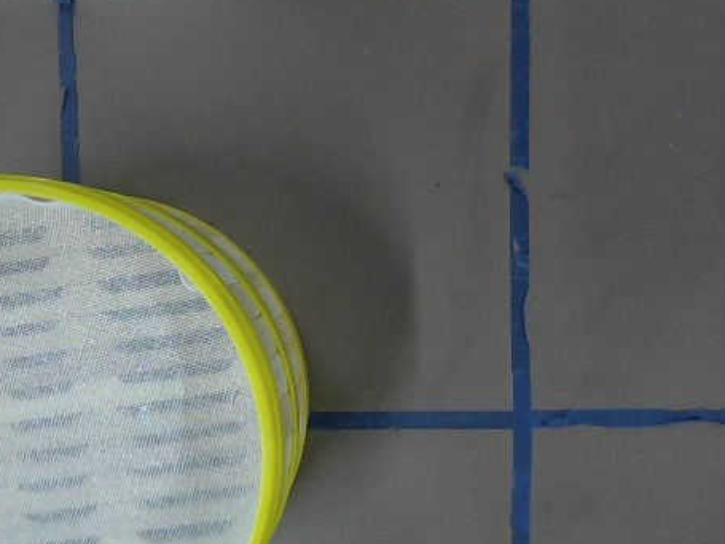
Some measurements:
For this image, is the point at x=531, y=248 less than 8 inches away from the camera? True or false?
False
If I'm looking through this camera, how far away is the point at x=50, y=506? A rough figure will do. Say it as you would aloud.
Thirteen inches
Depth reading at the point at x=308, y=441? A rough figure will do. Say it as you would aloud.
Sixteen inches
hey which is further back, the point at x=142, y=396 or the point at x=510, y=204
The point at x=510, y=204
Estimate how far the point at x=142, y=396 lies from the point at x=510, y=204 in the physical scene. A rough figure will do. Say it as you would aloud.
Eight inches
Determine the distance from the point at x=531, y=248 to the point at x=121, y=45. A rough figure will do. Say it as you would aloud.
Nine inches
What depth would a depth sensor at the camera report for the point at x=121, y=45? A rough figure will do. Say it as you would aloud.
Sixteen inches
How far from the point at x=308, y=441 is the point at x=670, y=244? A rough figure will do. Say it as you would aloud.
Nine inches
